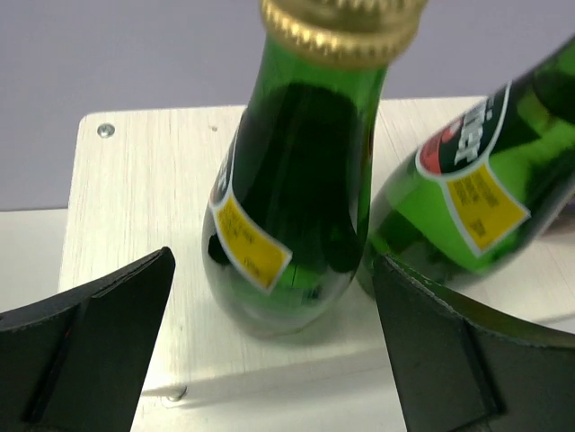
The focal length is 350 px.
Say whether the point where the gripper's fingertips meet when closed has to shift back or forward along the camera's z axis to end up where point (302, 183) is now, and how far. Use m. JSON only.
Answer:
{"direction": "back", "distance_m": 0.054}

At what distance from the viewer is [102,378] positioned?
0.095m

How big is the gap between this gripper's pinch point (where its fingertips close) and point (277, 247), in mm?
40

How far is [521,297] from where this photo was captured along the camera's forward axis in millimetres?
235

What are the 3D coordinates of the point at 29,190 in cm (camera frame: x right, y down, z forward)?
(-40.3, -4.4, 54.5)

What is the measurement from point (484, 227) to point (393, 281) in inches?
1.67

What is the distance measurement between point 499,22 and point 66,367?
497 millimetres

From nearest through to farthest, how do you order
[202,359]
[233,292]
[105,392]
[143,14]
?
[105,392] < [233,292] < [202,359] < [143,14]

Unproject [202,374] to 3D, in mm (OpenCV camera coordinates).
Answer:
(-46, 86, 192)

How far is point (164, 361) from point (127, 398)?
88mm

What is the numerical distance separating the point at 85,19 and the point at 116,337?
347mm

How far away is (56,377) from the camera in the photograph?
0.076 m

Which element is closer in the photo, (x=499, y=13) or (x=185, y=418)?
(x=499, y=13)

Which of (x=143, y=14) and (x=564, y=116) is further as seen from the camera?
(x=143, y=14)

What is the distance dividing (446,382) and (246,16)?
363 mm

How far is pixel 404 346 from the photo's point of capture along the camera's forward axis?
0.110 metres

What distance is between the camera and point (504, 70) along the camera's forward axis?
439 mm

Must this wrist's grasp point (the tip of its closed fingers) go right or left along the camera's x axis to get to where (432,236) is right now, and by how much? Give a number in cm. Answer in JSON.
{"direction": "right", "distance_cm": 6.8}

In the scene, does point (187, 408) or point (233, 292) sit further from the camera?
point (187, 408)

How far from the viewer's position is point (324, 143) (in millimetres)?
86

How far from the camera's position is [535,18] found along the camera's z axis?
1.290 feet

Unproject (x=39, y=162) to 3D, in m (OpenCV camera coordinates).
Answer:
(-0.349, -0.079, 0.491)

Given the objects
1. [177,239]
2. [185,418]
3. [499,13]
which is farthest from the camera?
[185,418]

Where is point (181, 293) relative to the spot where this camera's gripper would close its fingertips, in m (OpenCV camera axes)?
(-0.056, 0.027, 0.061)

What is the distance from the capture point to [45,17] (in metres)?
0.323

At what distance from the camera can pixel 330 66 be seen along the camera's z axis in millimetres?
67

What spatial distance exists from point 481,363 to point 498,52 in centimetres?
47.5
